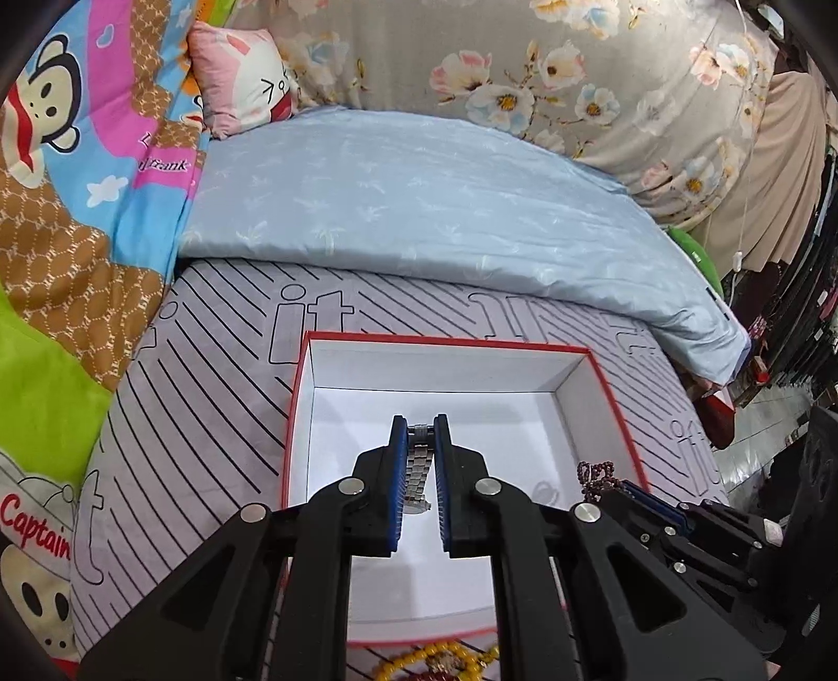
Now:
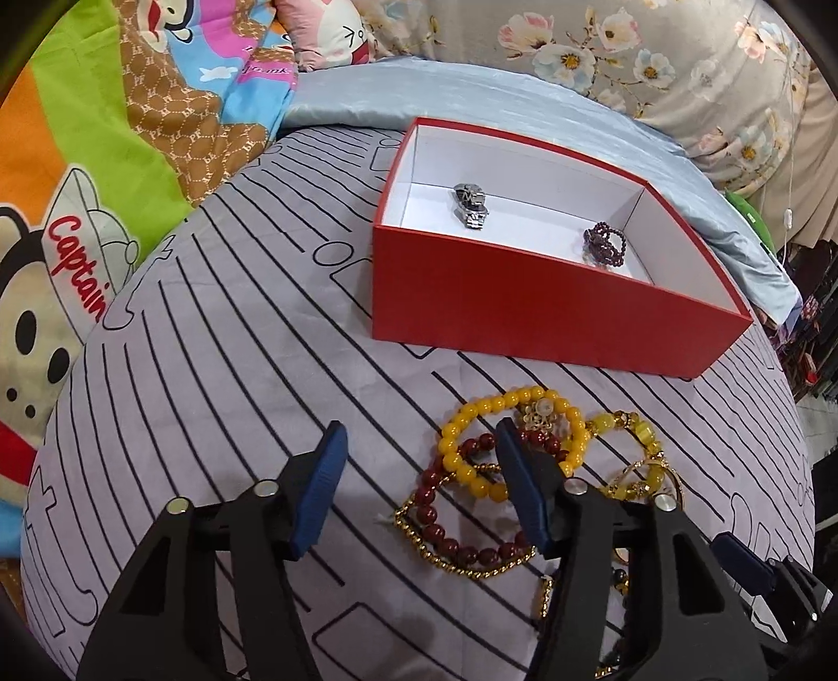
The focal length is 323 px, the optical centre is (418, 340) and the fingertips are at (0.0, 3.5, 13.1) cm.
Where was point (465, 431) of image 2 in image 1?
[389, 677]
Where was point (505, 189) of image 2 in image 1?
[419, 383]
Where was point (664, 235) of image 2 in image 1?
[592, 409]
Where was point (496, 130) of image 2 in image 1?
[404, 334]
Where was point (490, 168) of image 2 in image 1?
[400, 368]
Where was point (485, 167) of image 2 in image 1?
[394, 368]
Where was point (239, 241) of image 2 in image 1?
[158, 499]
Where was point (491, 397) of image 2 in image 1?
[405, 654]
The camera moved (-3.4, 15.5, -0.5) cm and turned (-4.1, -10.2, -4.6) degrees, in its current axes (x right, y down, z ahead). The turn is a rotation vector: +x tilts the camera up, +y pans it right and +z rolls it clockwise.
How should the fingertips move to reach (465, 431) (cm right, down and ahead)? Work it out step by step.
In image 1: (389, 677)
Lens distortion: too large to triangulate
Depth by eye ≈ 13.6 cm
Right of the camera ≈ 2.0 cm
Down from the camera ≈ 4.0 cm
Offset = (right, down, depth) - fingertips = (2.0, 4.0, 13.6) - (0.0, 3.5, 13.1) = (2.0, 0.5, 0.5) cm
Would the fingertips close on that exact spot? maybe
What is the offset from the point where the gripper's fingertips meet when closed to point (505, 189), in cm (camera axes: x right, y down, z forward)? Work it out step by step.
In image 1: (419, 383)
Lens distortion: too large to triangulate
Depth by eye ≈ 26.1 cm
Right of the camera ≈ 7.8 cm
Down from the camera ≈ -13.6 cm
Offset = (right, down, depth) - fingertips = (7.8, -13.6, 26.1) - (0.0, 3.5, 13.1) = (7.8, -17.1, 13.0) cm
Would the fingertips close on that exact spot? no
